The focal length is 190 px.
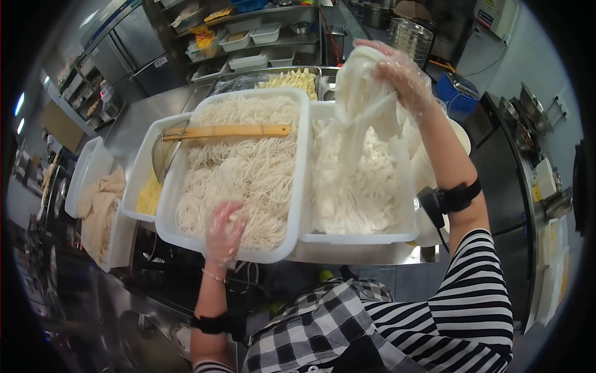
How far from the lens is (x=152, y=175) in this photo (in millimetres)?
611

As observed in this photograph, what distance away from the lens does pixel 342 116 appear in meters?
0.317

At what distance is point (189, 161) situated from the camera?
0.547 meters

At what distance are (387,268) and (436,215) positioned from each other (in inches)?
48.67

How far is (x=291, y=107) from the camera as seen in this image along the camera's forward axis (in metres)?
0.546

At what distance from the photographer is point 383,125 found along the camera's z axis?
274 mm

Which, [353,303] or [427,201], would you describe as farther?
[427,201]

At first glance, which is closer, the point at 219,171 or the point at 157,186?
the point at 219,171

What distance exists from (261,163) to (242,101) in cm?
27.6

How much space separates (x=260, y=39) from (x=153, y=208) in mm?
1795

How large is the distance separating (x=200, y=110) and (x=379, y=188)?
65.0 cm

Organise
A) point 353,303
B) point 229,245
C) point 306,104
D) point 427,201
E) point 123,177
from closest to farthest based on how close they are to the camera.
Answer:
point 353,303 → point 427,201 → point 229,245 → point 306,104 → point 123,177

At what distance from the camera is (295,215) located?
41.8 centimetres

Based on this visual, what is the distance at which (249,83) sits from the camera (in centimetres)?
88.8

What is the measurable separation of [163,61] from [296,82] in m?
1.641

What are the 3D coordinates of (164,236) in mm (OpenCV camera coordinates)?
(-366, 136, 417)

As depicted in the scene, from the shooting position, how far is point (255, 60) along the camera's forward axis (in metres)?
1.613

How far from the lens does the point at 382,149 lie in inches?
21.66

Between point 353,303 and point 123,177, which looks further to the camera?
point 123,177

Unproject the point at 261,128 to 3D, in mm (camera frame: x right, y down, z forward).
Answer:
(-100, -160, 496)

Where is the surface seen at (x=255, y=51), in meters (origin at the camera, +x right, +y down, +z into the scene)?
(-0.430, -1.395, 1.562)

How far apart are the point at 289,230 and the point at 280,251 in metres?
0.051

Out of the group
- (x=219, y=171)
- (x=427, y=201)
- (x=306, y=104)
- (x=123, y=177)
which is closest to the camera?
(x=427, y=201)
